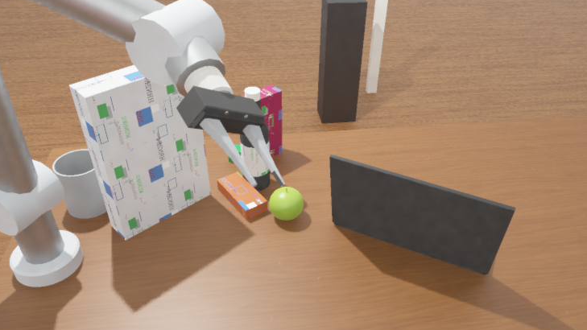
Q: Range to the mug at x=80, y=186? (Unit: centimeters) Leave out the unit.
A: 94.1
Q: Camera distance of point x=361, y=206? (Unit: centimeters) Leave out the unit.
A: 88.9
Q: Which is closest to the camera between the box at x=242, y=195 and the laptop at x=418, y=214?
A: laptop
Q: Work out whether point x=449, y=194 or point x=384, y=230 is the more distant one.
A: point x=384, y=230
